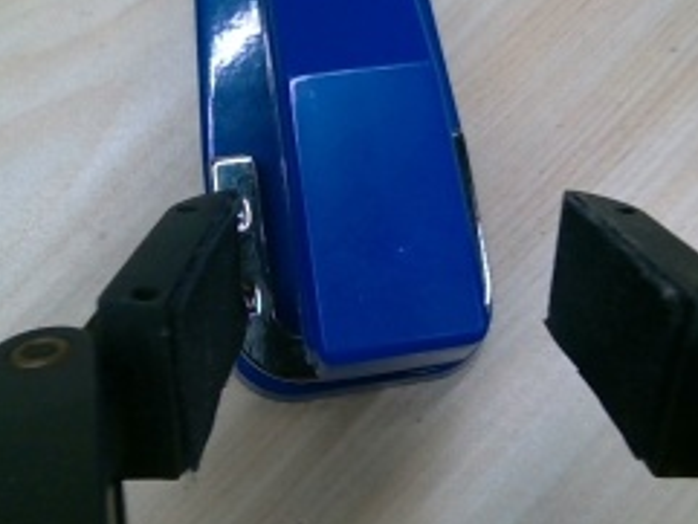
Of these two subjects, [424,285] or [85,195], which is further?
[85,195]

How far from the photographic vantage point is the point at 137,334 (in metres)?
0.071

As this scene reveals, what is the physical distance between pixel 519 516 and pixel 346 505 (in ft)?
0.124

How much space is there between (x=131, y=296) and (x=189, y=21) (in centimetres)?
9.6

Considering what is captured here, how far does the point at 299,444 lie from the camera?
0.136 metres

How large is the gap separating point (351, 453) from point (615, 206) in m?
0.075

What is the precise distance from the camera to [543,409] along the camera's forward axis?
0.458ft

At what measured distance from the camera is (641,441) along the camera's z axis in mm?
82

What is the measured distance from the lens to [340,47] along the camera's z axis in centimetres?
11.0

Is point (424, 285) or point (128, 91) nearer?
point (424, 285)

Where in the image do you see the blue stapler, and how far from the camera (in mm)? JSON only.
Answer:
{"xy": [360, 140], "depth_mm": 105}

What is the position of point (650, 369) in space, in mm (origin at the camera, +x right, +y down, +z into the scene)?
(38, 14, 79)

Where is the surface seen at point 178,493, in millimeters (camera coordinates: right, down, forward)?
(-35, 48, 133)

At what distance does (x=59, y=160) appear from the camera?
0.140 metres

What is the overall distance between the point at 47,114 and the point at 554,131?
0.117 m

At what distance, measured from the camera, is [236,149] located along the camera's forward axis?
0.130 metres

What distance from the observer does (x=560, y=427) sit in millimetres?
139

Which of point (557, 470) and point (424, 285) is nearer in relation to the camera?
point (424, 285)
